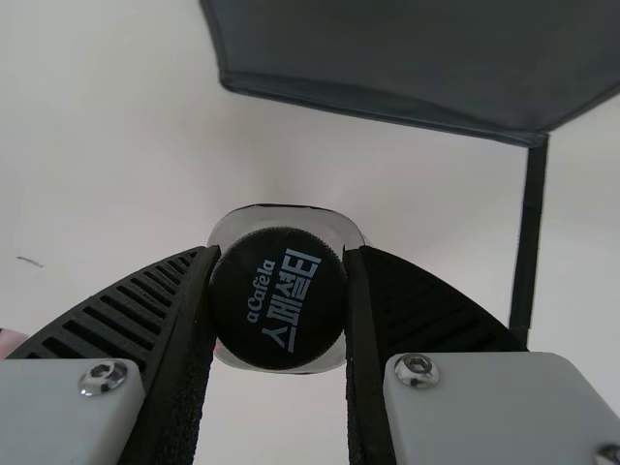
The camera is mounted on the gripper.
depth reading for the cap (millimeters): 97
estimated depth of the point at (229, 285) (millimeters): 98
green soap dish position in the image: green soap dish not found
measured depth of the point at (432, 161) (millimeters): 337
